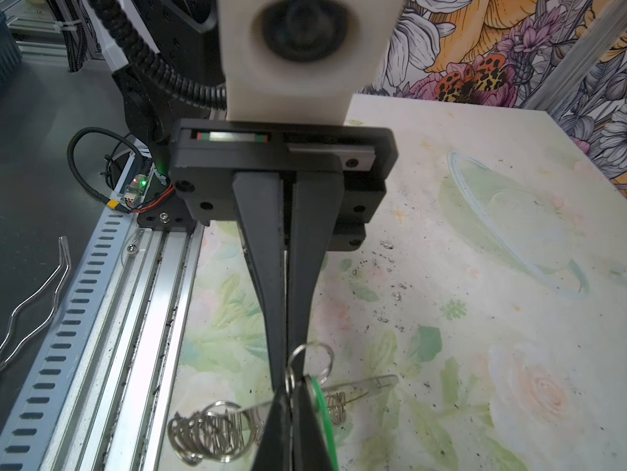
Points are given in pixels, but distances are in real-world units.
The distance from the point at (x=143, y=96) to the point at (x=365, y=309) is 31.9 centimeters.
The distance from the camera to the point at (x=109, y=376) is 22.8 centimeters.
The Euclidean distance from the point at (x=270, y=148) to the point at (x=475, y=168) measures 49.8 centimeters.
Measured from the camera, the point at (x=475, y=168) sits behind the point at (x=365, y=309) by 19.1 centimeters.
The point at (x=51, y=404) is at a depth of 20.7 centimeters.
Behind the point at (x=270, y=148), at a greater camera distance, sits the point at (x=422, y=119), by 45.2 centimeters.
